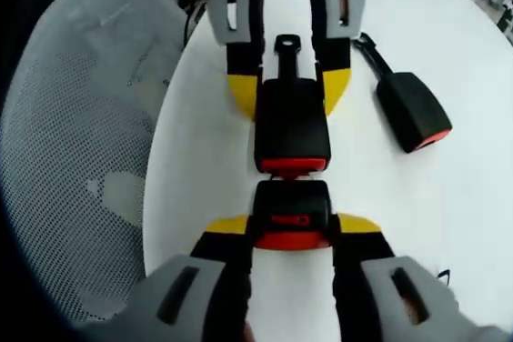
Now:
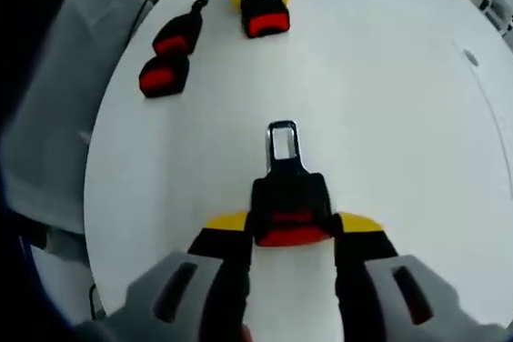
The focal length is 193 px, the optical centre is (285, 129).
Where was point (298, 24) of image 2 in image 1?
hidden
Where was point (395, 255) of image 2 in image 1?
on the gripper
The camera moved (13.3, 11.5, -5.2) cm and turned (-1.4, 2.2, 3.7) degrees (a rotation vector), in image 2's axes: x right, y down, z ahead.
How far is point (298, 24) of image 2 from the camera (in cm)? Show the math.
Match in image 1: hidden, so can't triangulate
Estimated depth: about 21.3 cm
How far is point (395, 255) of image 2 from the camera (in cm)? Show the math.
Match in image 1: it moves with the camera, so can't triangulate
Estimated depth: about 5.6 cm
